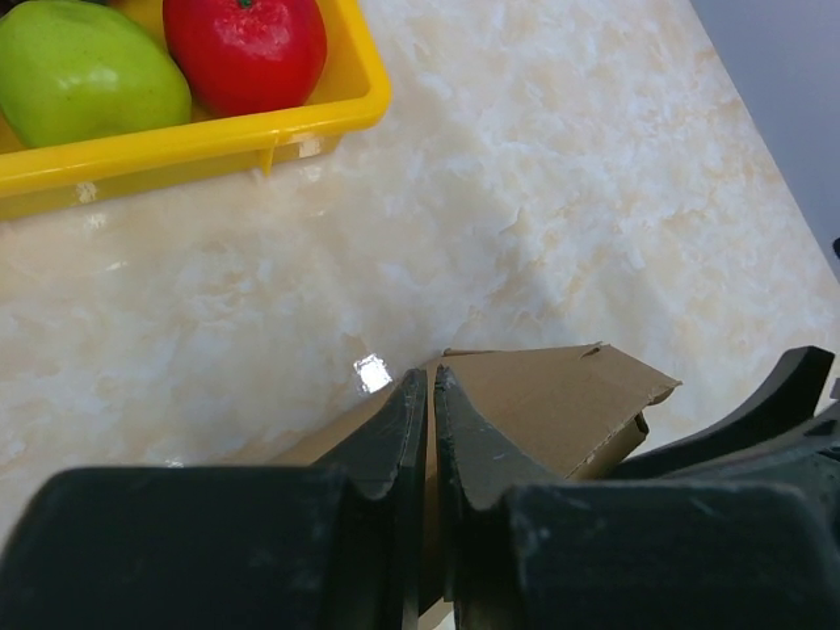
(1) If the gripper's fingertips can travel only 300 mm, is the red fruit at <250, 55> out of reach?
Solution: No
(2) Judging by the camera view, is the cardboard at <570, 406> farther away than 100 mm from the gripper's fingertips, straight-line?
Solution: No
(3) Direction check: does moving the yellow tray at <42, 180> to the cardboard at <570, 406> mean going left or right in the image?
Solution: right
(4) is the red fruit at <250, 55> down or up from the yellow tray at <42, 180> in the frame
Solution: up
